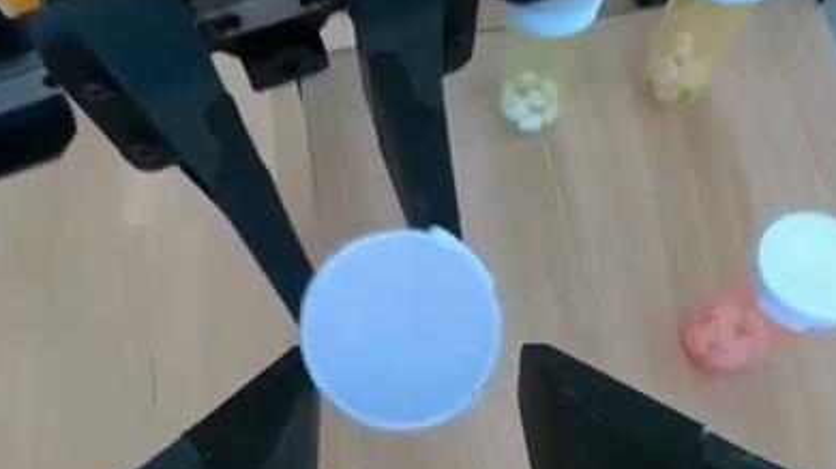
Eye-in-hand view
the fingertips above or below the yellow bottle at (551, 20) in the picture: Below.
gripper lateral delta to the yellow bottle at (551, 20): 42 millimeters to the right.
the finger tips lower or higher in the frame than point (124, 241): Lower.
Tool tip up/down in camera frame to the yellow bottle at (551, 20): Up.
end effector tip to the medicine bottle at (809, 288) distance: 100 millimeters.
